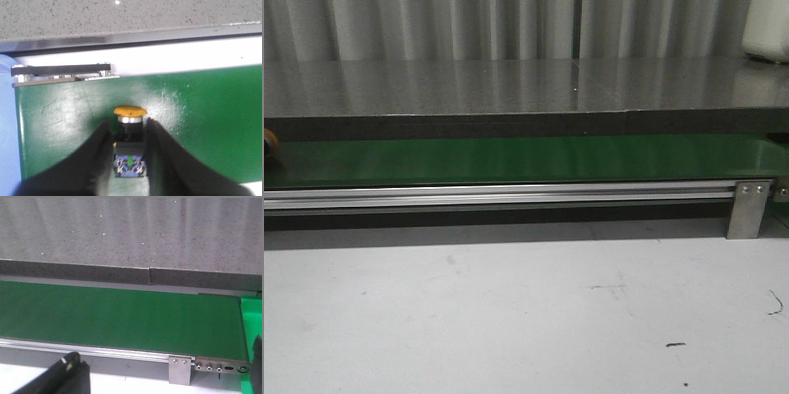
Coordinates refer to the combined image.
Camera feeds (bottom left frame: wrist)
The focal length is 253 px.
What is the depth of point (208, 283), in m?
0.522
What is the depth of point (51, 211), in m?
0.804
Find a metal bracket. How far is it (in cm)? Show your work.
Position in the image: (180, 370)
Edges: (168, 370), (191, 370)
Size in the image = 191 - 168 = 23 px
Physical size: about 3.5 cm
Distance from the camera = focal length * physical size / size in the image = 253 * 3.5 / 23 = 38.5 cm
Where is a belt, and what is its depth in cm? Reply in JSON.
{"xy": [118, 317], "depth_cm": 43.8}
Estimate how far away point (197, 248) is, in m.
0.592
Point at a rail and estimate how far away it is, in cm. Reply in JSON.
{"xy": [102, 354], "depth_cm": 39.2}
